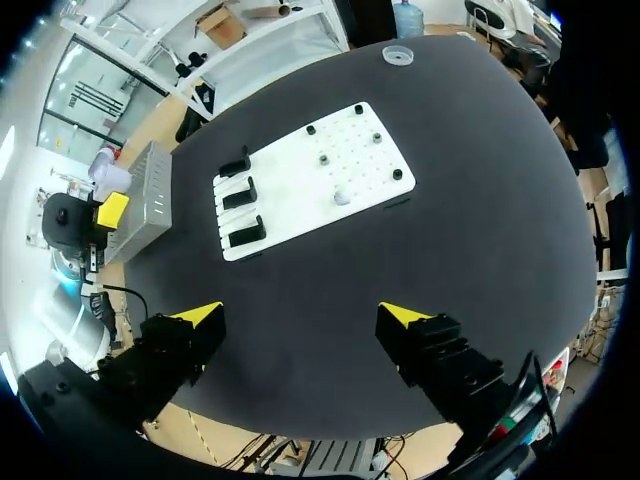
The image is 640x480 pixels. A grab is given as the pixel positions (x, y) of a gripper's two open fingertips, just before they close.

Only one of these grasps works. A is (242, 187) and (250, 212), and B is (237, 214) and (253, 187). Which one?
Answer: A

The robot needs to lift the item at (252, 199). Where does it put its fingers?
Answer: [[243, 188], [248, 211]]

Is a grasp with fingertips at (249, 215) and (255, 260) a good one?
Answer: Yes

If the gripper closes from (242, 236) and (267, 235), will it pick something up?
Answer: No

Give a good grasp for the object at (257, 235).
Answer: [[251, 222], [257, 249]]

